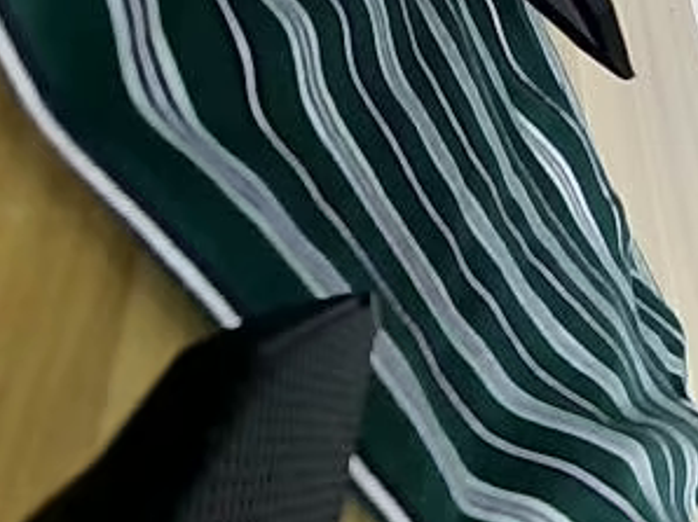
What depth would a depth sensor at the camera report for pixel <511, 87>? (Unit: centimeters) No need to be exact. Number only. 31
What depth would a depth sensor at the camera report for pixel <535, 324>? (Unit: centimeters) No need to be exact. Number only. 25
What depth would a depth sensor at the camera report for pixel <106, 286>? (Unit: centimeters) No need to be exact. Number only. 15
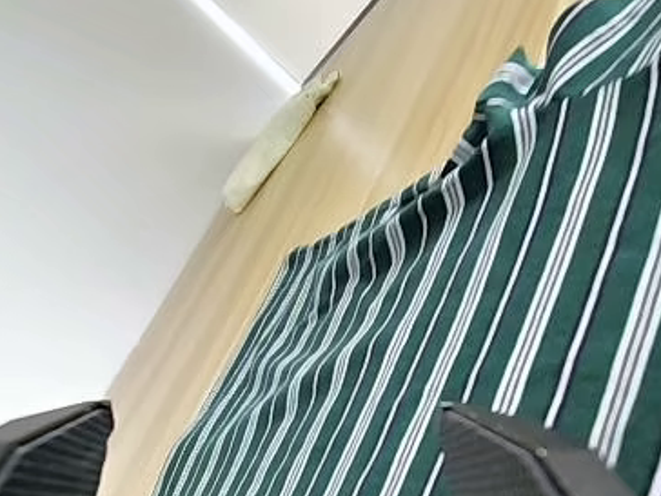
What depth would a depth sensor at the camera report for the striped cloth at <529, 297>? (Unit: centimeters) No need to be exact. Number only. 22
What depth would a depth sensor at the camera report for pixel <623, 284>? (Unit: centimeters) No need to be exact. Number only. 19
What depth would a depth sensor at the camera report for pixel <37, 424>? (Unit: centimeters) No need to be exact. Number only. 7
